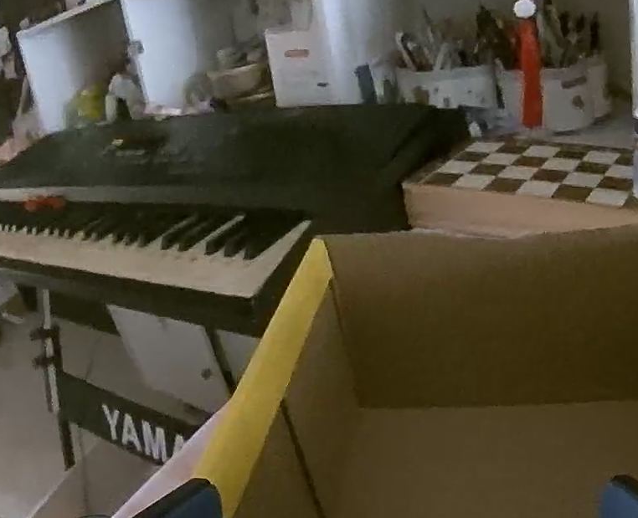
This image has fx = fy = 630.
[request] Point to a black keyboard.
[reply] x=178, y=199
[request] Point to the chessboard, then give the depth in centimetres.
[reply] x=562, y=177, 53.3 centimeters
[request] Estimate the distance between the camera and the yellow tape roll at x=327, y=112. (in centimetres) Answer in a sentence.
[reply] The camera can't see the yellow tape roll from here.
[request] Need depth of the open cardboard box at x=543, y=426 from the camera. (in centimetres) Answer in a sentence.
[reply] It's 33.7 centimeters away.
